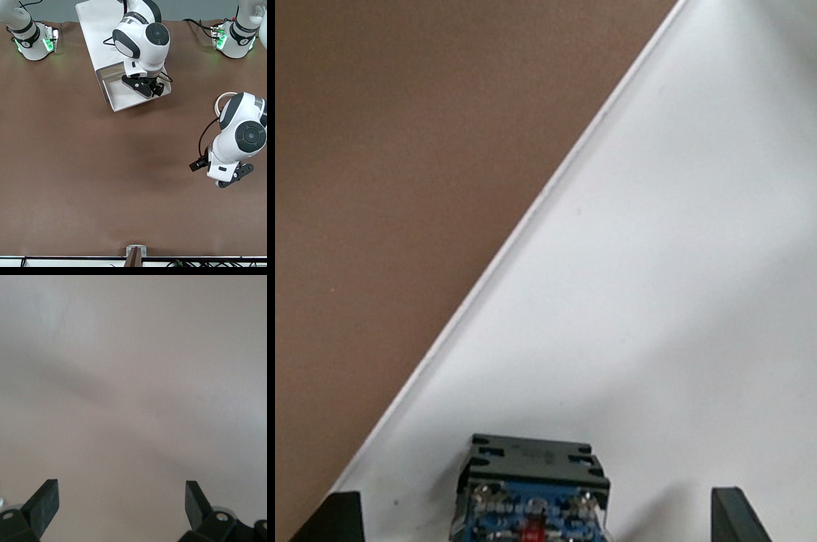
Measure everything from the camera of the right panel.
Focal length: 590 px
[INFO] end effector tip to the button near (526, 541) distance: 0.033 m
